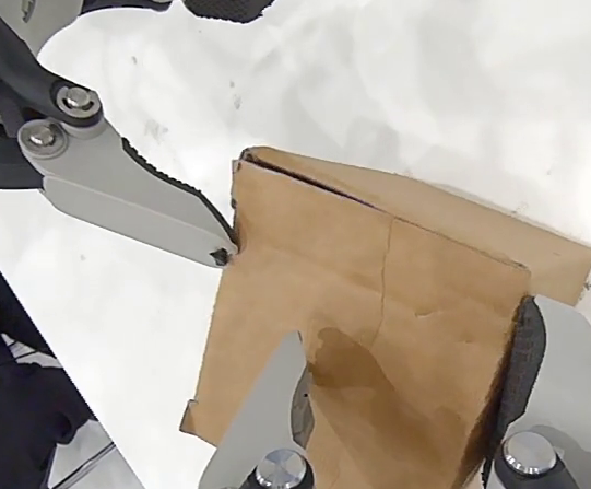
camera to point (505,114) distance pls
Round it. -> 17 centimeters
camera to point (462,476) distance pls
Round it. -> 11 centimeters
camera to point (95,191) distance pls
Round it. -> 14 centimeters
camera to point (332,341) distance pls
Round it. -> 13 centimeters
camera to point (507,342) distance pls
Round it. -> 10 centimeters
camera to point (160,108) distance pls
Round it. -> 30 centimeters
